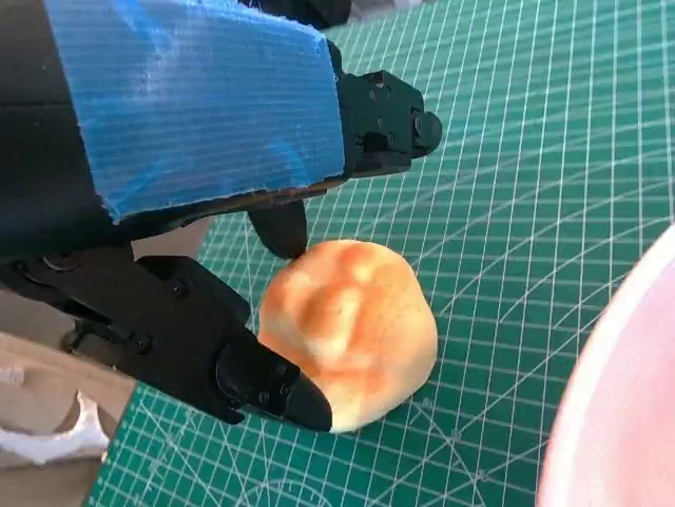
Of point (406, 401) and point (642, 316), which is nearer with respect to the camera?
point (642, 316)

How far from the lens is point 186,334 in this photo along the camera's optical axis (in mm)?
85

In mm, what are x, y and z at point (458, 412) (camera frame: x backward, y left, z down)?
(-157, -47, 60)

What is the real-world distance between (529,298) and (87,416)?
24.98 inches

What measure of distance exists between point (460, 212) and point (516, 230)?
0.092ft

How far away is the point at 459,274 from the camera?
0.605 feet

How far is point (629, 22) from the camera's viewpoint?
208 millimetres

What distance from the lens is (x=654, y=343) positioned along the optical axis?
0.074 meters

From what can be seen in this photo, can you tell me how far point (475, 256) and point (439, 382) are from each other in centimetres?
5.8

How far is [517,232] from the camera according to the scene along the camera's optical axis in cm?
18.2

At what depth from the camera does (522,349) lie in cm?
15.8

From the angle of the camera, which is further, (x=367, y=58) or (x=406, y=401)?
(x=367, y=58)

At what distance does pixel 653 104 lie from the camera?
0.181 m

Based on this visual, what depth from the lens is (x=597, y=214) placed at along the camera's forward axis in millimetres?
169

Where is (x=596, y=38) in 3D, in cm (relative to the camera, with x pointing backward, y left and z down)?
(-21.2, -13.5, -11.3)

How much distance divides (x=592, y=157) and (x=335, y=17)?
105.5 centimetres
